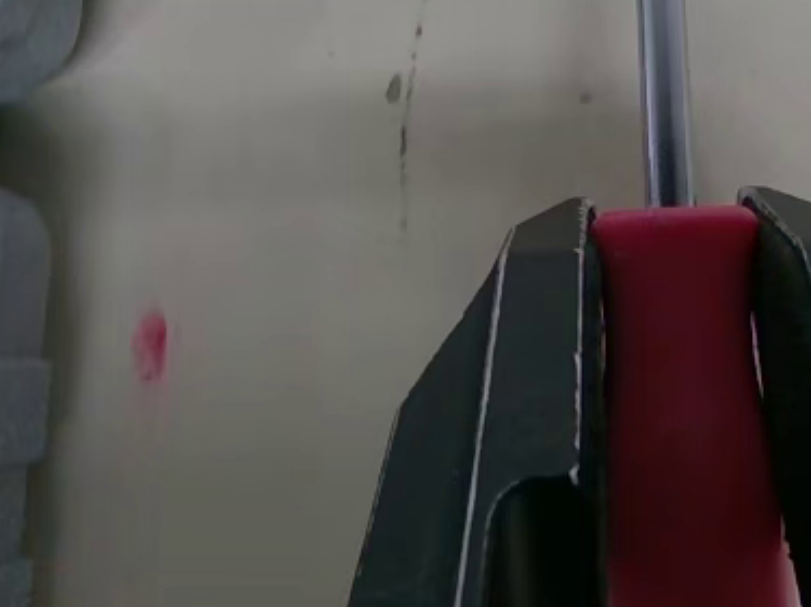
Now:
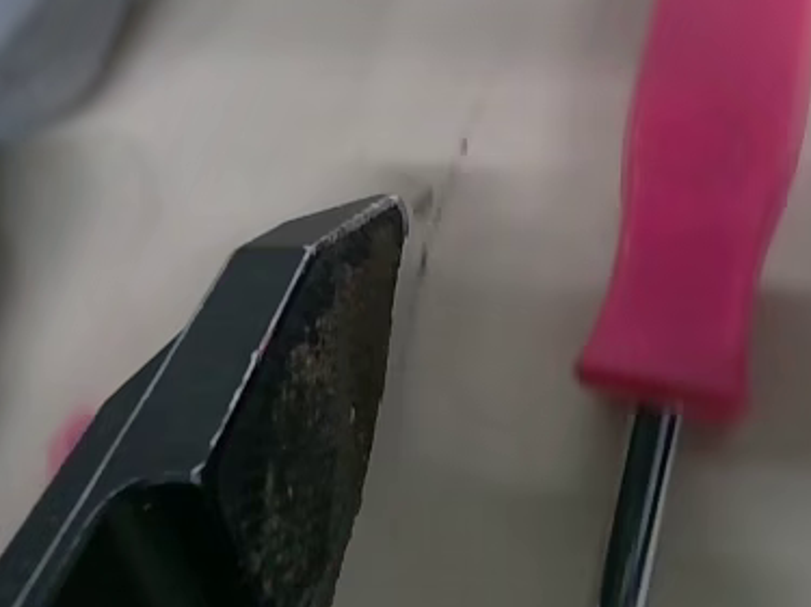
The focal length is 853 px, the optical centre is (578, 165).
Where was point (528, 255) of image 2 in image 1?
[492, 115]
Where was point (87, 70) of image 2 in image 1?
[71, 24]
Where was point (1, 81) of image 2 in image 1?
[1, 49]
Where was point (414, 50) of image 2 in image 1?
out of view
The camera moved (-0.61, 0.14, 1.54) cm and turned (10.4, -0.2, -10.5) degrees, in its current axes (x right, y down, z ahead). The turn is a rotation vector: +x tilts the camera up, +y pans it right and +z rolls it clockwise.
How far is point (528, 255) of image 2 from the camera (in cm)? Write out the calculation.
Match in image 1: (492, 115)
Lens distortion: small
Corrected for the turn = (492, 115) rotated by (-10.4, 0.2, 10.5) degrees = (491, 255)
Parallax in x = 491 - 528 = -37 px
Pixels from centre = 491 - 578 = -87 px
Depth = (focal length * move right - pixels from centre * move ahead) / parallax = (853 * (-0.61) - (-87) * 1.54) / (-37) = (-520.33 - (-133.98)) / (-37) = -386.35 / (-37) = 10.4 cm
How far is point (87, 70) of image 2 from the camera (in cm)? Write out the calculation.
Match in image 1: (71, 24)
Lens distortion: small
Corrected for the turn = (71, 24) rotated by (-10.4, 0.2, 10.5) degrees = (106, 92)
Parallax in y = 92 - 70 = 22 px
Pixels from centre = 92 - 165 = -73 px
Depth = (focal length * move down - pixels from centre * move ahead) / parallax = (853 * 0.14 - (-73) * 1.54) / 22 = (119.42 - (-112.42)) / 22 = 231.84 / 22 = 10.5 cm
